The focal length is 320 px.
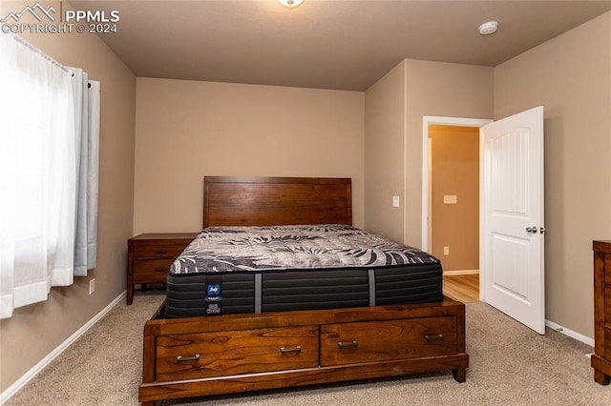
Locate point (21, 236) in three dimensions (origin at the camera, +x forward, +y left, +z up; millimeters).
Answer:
(1807, 1613, -193)

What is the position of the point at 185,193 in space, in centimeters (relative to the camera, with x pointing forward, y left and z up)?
(395, 149, 11)

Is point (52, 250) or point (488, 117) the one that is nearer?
point (52, 250)

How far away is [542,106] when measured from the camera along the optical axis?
9.46 ft

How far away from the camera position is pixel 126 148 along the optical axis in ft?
11.6

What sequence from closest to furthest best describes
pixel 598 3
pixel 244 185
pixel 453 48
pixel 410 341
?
pixel 410 341 < pixel 598 3 < pixel 453 48 < pixel 244 185

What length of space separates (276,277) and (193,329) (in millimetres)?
521

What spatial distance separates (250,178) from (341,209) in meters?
1.24

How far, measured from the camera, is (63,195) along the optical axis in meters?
2.14

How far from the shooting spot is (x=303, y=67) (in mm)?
3525

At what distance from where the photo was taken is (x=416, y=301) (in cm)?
204

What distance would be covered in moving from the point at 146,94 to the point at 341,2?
2689mm

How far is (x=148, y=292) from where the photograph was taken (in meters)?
3.71

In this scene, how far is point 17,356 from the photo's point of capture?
1873 mm

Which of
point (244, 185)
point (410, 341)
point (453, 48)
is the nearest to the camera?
point (410, 341)

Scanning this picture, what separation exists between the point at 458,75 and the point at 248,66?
228 cm

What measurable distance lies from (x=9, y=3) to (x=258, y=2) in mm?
1472

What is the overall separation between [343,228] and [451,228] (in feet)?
6.41

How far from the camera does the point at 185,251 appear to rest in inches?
87.8

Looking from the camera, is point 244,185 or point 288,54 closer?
point 288,54

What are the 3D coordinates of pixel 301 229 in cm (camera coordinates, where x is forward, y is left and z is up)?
(361, 5, -30)

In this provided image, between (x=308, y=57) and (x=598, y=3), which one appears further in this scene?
(x=308, y=57)

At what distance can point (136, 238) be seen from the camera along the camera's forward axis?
336 centimetres
